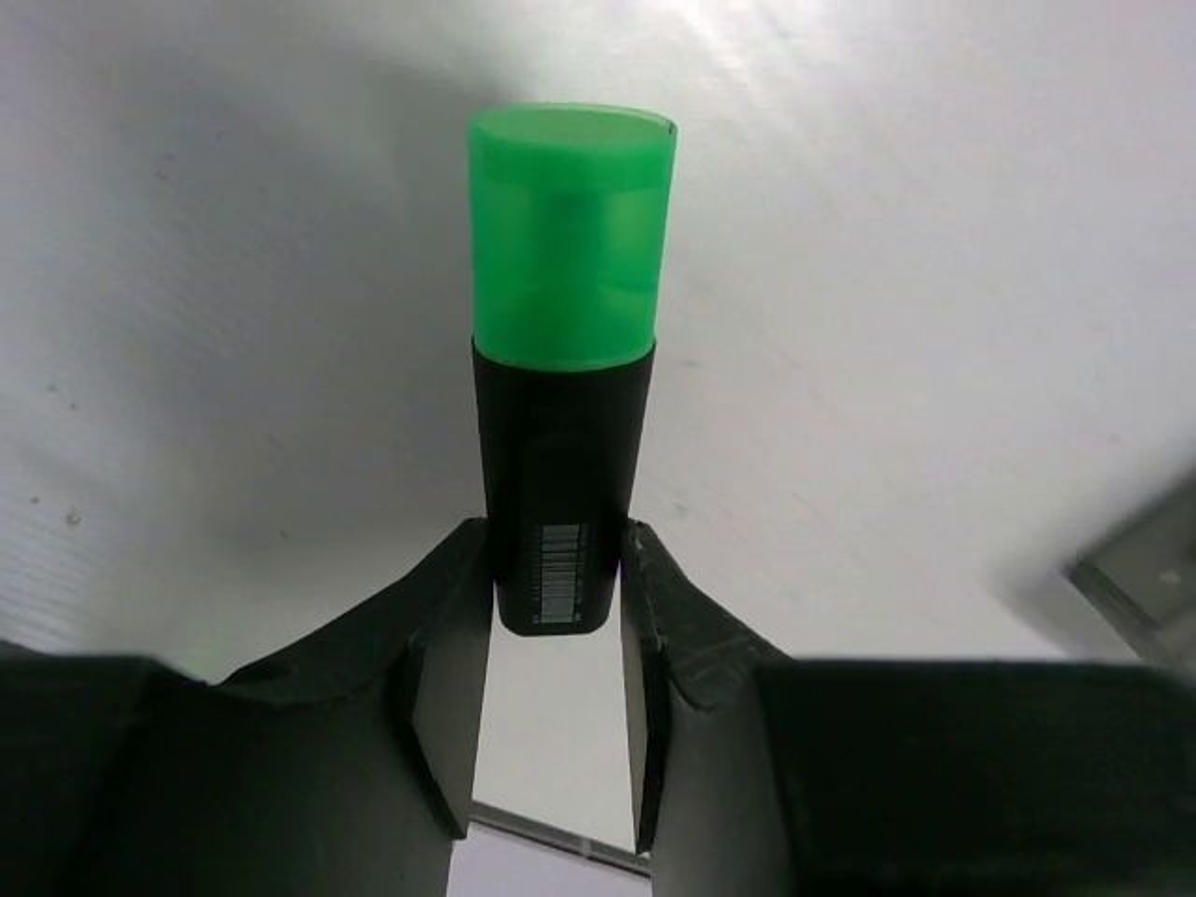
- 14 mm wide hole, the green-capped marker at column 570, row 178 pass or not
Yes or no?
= No
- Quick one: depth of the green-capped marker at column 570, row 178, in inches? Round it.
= 4
